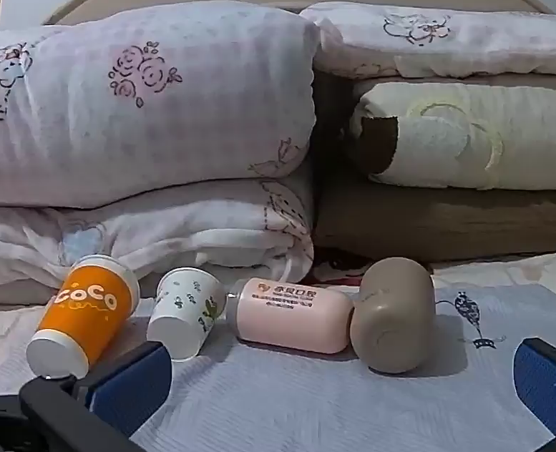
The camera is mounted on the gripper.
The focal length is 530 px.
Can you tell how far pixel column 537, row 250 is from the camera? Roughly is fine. 689mm
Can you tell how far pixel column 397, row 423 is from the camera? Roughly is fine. 384mm
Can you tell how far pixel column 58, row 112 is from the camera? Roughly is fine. 563mm
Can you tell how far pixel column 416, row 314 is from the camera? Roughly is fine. 423mm
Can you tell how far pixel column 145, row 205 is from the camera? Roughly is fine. 614mm
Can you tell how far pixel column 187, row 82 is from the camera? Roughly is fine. 552mm
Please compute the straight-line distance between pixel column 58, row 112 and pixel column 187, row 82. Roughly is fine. 155mm
